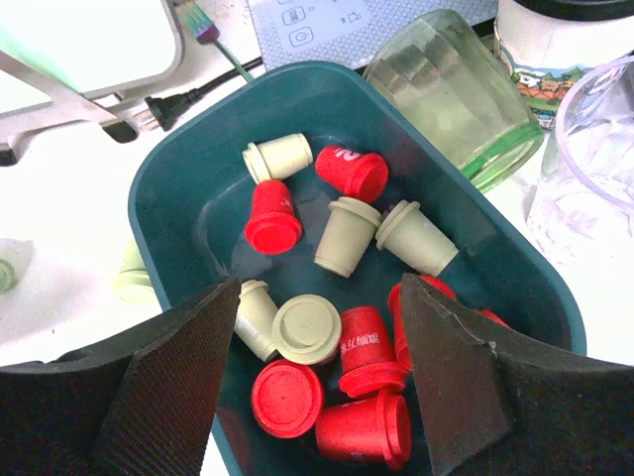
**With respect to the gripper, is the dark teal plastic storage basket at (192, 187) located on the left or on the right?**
left

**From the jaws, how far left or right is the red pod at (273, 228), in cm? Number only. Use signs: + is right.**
-2.4

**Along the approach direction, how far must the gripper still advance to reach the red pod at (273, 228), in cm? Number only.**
8.3

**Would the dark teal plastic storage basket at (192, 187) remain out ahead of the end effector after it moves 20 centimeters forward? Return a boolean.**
false

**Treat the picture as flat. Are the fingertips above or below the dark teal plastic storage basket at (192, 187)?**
below

